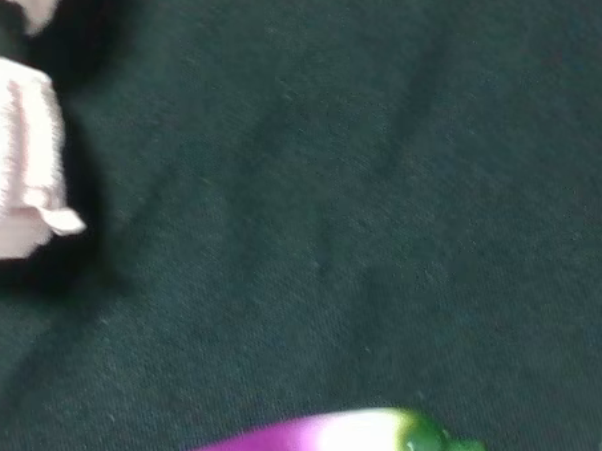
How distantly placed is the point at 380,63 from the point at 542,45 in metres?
0.077

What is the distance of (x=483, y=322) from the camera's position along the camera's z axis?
14.86 inches

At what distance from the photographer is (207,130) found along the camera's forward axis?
0.375 m

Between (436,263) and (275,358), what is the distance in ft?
0.284

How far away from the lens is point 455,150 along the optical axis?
0.383 metres

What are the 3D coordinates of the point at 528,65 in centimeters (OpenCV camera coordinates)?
(10.6, -7.5, 38.9)

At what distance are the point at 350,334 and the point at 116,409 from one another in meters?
0.111

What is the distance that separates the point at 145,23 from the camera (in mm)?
377

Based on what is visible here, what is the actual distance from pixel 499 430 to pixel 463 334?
0.046 metres

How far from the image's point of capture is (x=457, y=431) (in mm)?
373

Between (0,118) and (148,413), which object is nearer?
(0,118)

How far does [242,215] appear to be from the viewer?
1.223ft

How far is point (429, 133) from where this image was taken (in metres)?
0.383

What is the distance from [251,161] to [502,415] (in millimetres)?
164

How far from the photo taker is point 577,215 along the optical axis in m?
0.385

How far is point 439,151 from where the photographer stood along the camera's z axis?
0.383m

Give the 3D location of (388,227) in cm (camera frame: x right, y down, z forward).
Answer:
(4.1, 0.1, 37.8)

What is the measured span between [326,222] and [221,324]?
0.222ft

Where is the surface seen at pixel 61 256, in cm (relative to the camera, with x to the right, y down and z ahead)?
(-10.9, 1.4, 36.5)

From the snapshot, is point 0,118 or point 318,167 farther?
point 318,167

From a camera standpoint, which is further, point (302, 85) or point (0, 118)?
point (302, 85)
